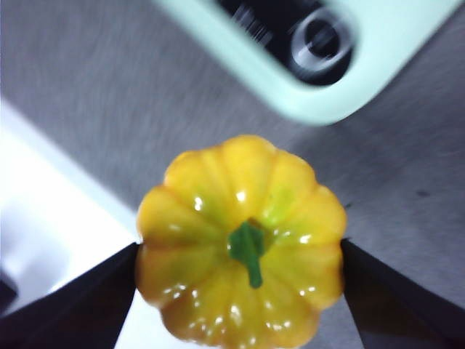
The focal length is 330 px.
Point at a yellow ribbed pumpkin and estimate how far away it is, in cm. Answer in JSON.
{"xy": [242, 243], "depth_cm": 9.6}
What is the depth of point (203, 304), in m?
0.095
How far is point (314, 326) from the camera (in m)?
0.101
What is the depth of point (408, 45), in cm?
21.8
